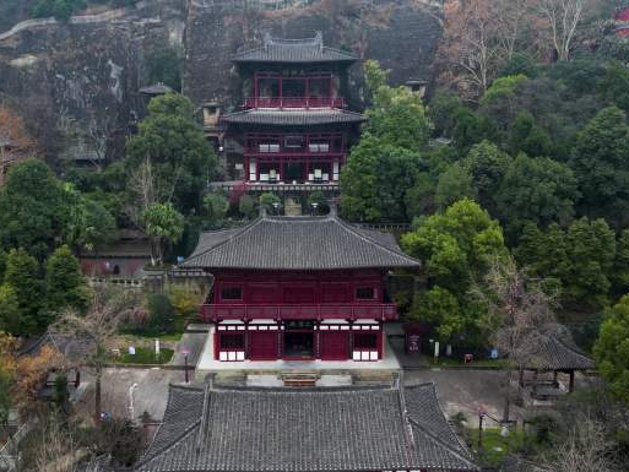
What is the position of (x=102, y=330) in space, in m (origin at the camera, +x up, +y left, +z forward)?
(-3.71, 8.33, 26.96)

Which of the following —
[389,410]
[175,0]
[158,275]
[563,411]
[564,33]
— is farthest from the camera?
[175,0]

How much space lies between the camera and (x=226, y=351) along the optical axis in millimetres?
32122

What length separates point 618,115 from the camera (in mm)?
37075

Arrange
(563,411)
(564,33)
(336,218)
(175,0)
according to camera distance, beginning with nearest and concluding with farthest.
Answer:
(563,411) < (336,218) < (564,33) < (175,0)

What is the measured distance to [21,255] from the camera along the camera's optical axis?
32.3 m

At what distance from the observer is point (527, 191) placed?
35225 mm

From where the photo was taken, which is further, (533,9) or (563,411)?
(533,9)

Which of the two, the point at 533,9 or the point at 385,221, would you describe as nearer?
the point at 385,221

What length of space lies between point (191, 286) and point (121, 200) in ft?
26.7

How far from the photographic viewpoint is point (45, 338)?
28919 millimetres

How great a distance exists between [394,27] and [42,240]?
3717 cm

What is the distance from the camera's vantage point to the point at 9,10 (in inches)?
2479

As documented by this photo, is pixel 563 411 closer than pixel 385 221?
Yes

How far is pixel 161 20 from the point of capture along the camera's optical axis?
61356 mm

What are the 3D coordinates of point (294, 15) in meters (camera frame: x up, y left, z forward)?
(19.54, 1.75, 61.41)

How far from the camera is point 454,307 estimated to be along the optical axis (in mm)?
31531

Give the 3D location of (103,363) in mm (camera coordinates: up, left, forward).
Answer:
(-5336, 8825, 28729)

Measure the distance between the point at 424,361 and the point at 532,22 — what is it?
3264 centimetres

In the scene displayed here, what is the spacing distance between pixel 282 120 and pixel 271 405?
29182mm

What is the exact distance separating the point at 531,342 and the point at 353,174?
1672cm

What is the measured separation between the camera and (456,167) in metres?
37.0

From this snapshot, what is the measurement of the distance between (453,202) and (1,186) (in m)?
25.3
